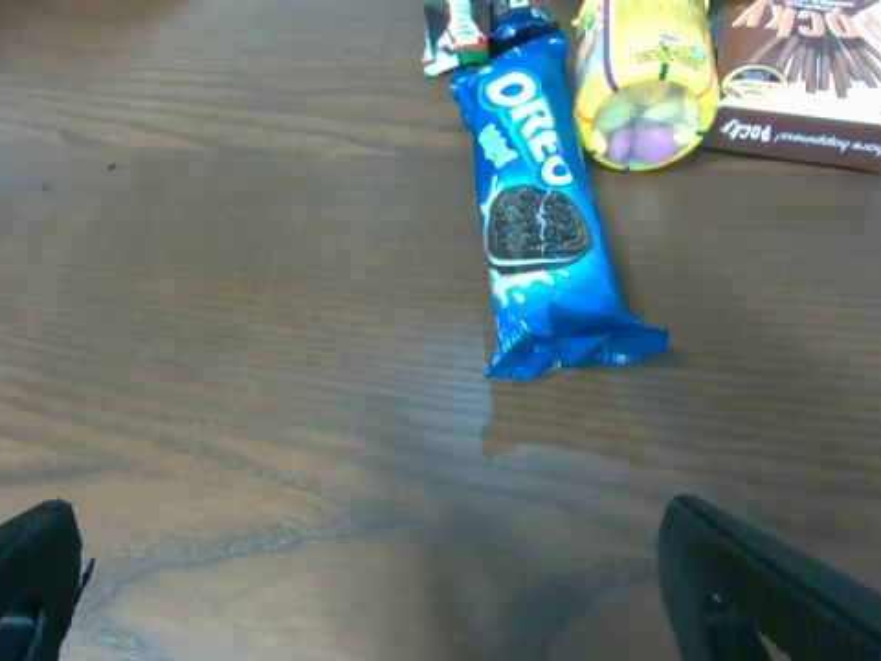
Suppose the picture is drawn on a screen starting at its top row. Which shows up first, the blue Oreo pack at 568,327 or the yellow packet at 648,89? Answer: the yellow packet
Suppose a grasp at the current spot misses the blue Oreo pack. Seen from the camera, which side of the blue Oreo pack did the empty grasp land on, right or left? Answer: left
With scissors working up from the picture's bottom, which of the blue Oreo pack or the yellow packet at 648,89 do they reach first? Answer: the blue Oreo pack
